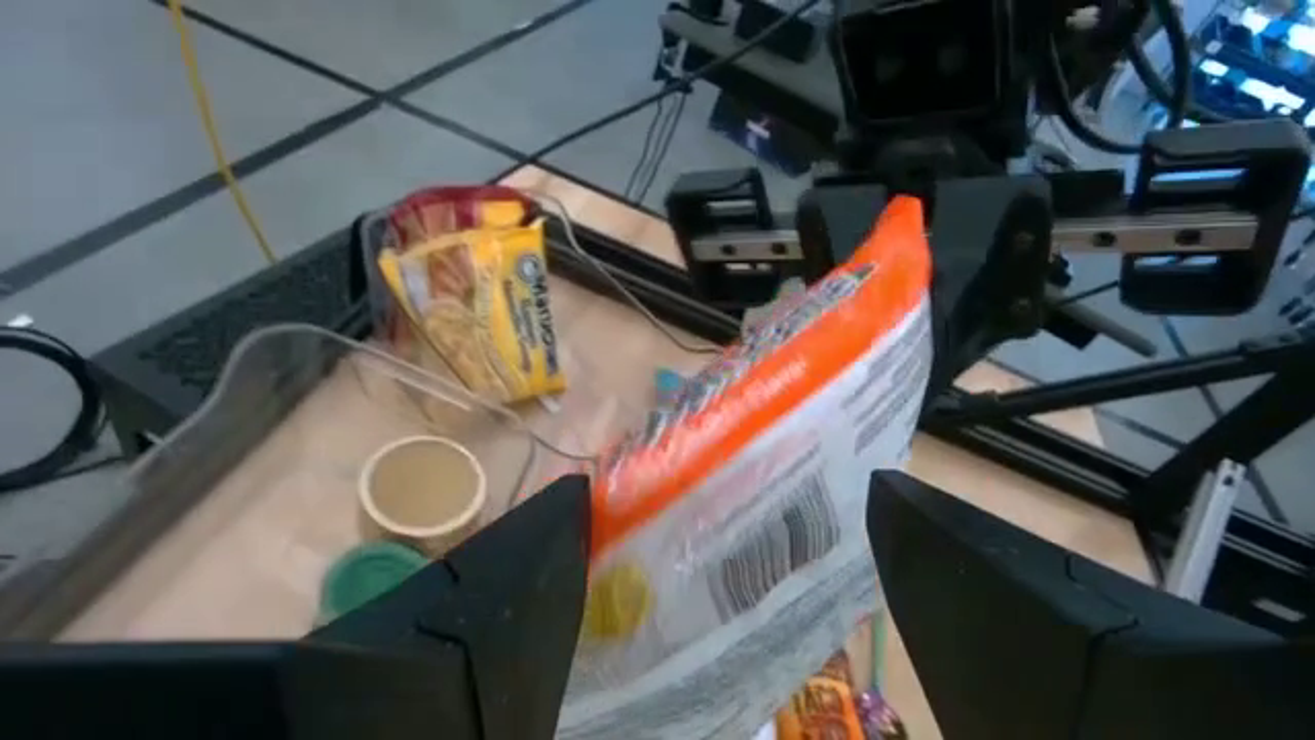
### If a claw at its widest opening fit the yellow ramen packet located at x=467, y=278 with no room to spare, could it pick up the cup located at x=422, y=484?
yes

### What sign is the cup located at x=422, y=484's horizontal offset from centre if leftward counts as positive, positive or negative?
positive

### Which should you avoid if you want the larger object, the cup located at x=422, y=484 or the yellow ramen packet located at x=467, y=278?
the cup

### Suppose the cup located at x=422, y=484 and a cup placed at the exact middle of the image trade positions. Which way does the cup travel, left or right?
left

